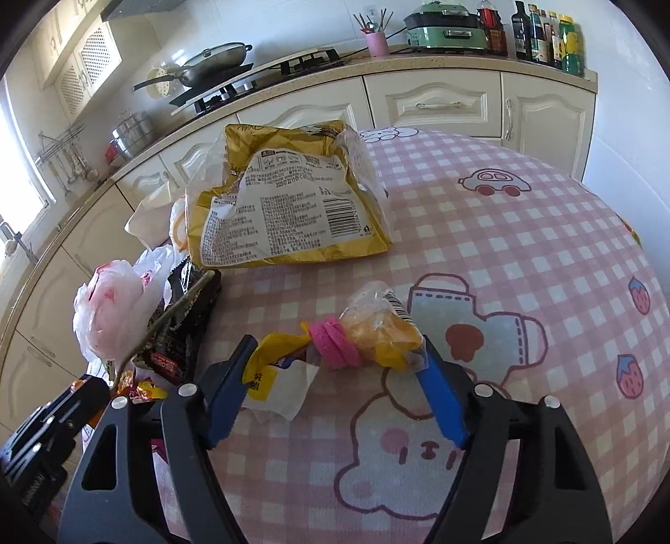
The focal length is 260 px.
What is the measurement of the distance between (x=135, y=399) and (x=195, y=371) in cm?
5.0

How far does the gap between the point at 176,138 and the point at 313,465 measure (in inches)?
41.05

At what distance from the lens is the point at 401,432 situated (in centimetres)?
9.9

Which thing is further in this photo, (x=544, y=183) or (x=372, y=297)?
(x=544, y=183)

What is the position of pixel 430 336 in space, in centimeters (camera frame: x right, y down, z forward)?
(5.1, 3.4, 12.7)

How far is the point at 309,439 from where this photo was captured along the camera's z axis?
0.107m

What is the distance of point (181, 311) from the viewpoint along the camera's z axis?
15.1 centimetres

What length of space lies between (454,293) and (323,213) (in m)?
0.095

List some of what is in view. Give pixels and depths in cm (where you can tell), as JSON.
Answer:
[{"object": "stick", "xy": [167, 316], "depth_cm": 13.8}, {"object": "pink band", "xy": [336, 341]}, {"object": "yellow food bag", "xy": [288, 209], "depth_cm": 15.9}]

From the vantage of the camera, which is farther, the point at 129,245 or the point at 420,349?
the point at 129,245

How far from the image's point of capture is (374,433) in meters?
0.102

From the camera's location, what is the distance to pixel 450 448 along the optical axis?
87 mm

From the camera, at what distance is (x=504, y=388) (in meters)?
0.095

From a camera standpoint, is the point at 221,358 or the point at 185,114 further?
the point at 185,114

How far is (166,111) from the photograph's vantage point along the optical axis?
1113 millimetres

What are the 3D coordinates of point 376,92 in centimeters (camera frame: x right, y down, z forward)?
(11.9, -50.7, 59.3)

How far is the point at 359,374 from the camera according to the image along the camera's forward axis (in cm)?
12.5

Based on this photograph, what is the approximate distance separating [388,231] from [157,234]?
0.279 metres
